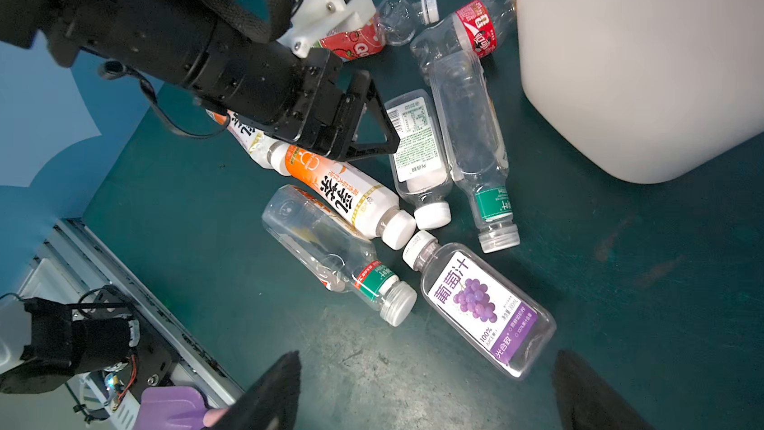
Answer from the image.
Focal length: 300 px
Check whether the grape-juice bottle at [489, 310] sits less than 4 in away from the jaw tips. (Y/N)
N.
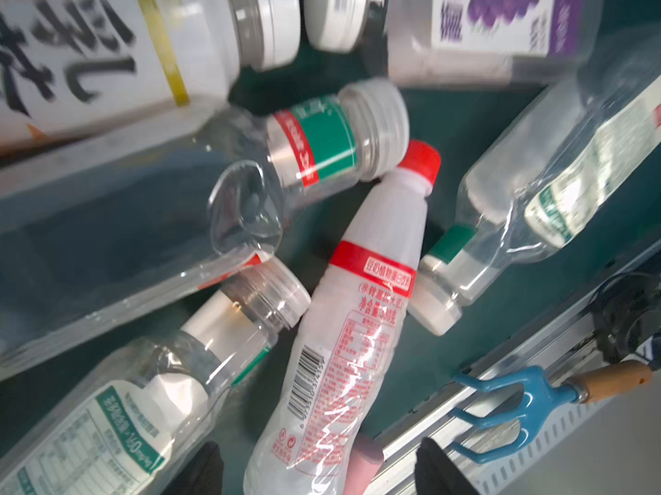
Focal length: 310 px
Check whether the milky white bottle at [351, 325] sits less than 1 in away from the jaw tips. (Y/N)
N.
